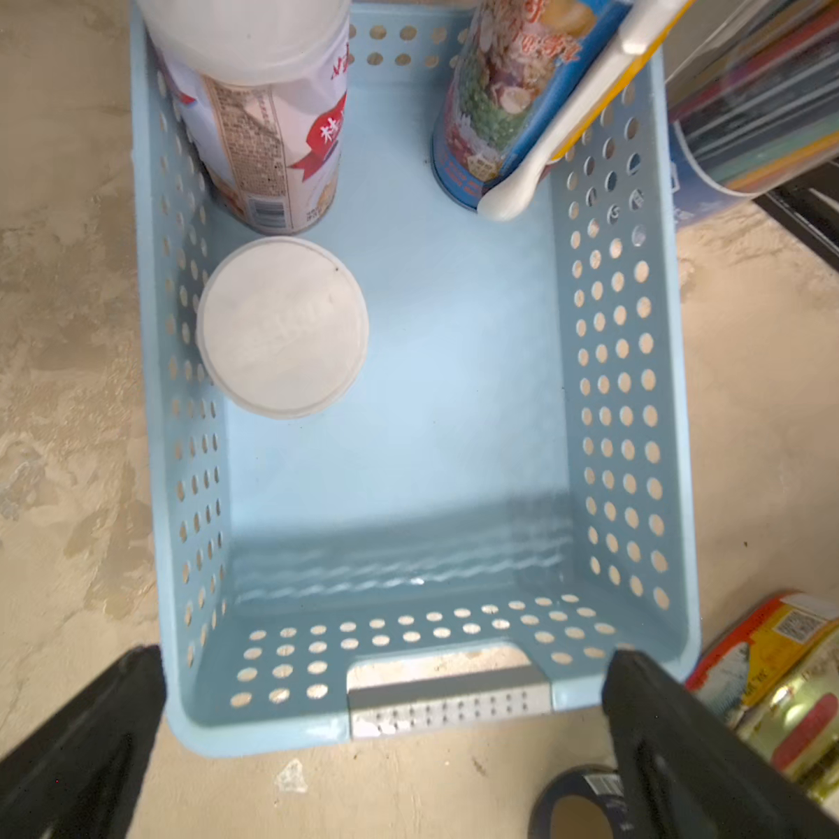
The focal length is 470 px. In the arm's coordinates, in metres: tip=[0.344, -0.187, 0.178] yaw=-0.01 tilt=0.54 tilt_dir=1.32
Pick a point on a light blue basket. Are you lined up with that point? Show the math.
Light blue basket: pixel (464, 514)
Spot straight below the gripper: (355, 526)
Offset right in the image ≈ 0.061 m
Offset up in the image ≈ 0.004 m
Image right, in the arm's axes = (cos(yaw), sin(yaw)) = (cos(-0.01), sin(-0.01)) = (1.000, -0.010)
Image up, in the arm's axes = (-sin(yaw), cos(yaw)) = (0.010, 1.000)
Move = offset right × image right + offset up × image up = 0.061 × (1.000, -0.010) + 0.004 × (0.010, 1.000) = (0.061, 0.003) m
Target = tip + move = (0.344, -0.187) + (0.061, 0.003) = (0.405, -0.184) m
Length of the move = √(0.061² + 0.003²) = 0.061 m
Lined up (within 0.02 m)? 0.061 ≥ 0.02, so no
